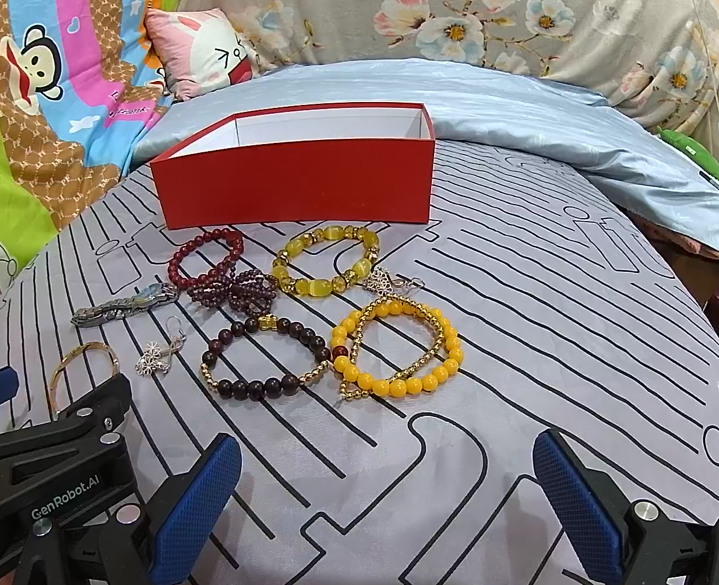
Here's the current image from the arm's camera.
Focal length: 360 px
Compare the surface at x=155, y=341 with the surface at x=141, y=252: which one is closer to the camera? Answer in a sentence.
In the depth comparison of the surface at x=155, y=341 and the surface at x=141, y=252, the closer one is the surface at x=155, y=341.
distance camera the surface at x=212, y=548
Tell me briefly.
The depth of the surface at x=212, y=548 is 0.10 meters.
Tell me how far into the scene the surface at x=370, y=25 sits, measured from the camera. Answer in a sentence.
From where the picture was taken, the surface at x=370, y=25 is about 0.96 meters away.
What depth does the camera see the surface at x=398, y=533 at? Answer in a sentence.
The distance between the lens and the surface at x=398, y=533 is 0.11 meters.
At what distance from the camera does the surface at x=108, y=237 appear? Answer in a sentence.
The estimated depth of the surface at x=108, y=237 from the camera is 0.30 meters.
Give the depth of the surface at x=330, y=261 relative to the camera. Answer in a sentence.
From the viewpoint of this photo, the surface at x=330, y=261 is 0.24 meters away.
